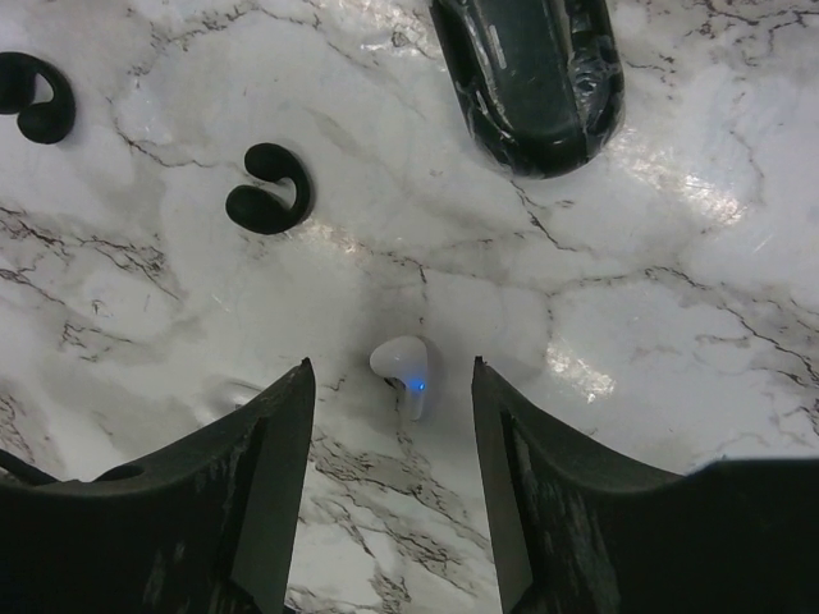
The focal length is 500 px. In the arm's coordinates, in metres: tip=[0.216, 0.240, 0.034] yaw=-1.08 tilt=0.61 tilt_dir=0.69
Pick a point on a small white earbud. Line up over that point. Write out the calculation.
Small white earbud: at (399, 358)
Where the gripper would land: (403, 350)
Gap right in the picture ≈ -0.001 m
Gap up in the picture ≈ -0.003 m
Picture right, in the arm's axes = (cos(yaw), sin(yaw)) = (cos(-1.08), sin(-1.08)) = (0.471, -0.882)
Picture up, in the arm's axes = (-sin(yaw), cos(yaw)) = (0.882, 0.471)
Move = gap right · picture right + gap up · picture up = -0.001 · (0.471, -0.882) + (-0.003) · (0.882, 0.471) = (-0.003, -0.001) m
Goal = tip + move = (0.216, 0.240) + (-0.003, -0.001) = (0.213, 0.239) m
Length of the move = √((-0.003)² + (-0.001)²) = 0.003 m
Lined up to begin with (within 0.02 m)? 0.003 < 0.02, so yes
